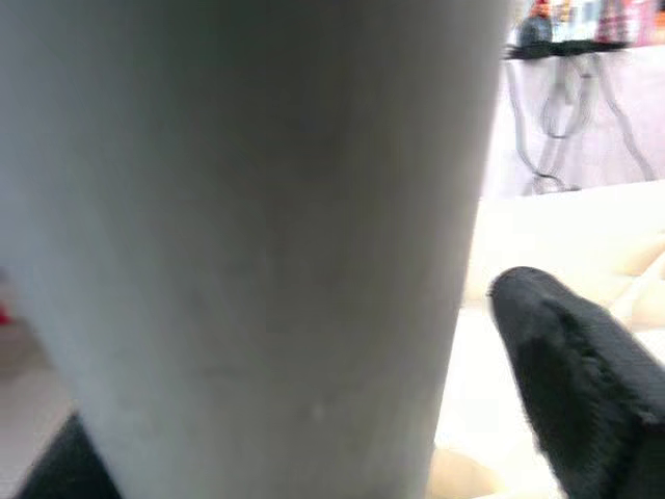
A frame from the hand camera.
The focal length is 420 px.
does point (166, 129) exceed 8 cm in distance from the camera No.
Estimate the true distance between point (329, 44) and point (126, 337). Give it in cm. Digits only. 4
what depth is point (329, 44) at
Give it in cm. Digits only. 4
